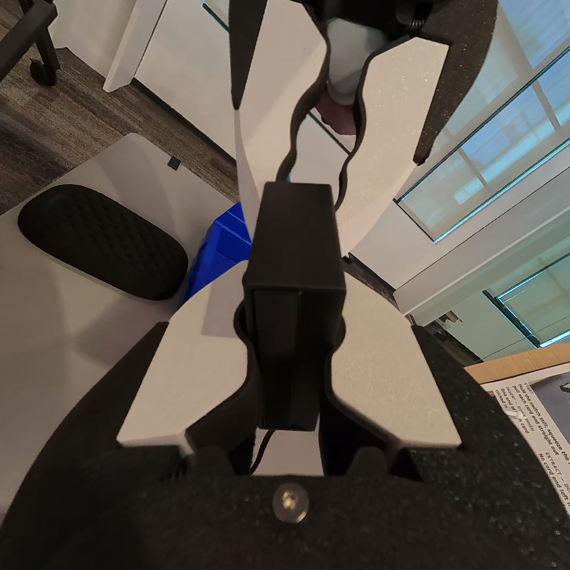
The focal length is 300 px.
distance from point (x=543, y=230) to point (x=402, y=318) (m): 3.92
point (x=547, y=219) z-depth (m): 2.73
camera-to-point (x=108, y=101) distance (m): 2.07
point (x=345, y=58) z distance from camera (m): 0.13
nearest to cam (point (x=388, y=391)|point (x=413, y=201)): point (x=388, y=391)
further back: point (x=402, y=318) or point (x=543, y=230): point (x=543, y=230)
3D distance between point (x=413, y=201) and point (x=345, y=58) (m): 3.38
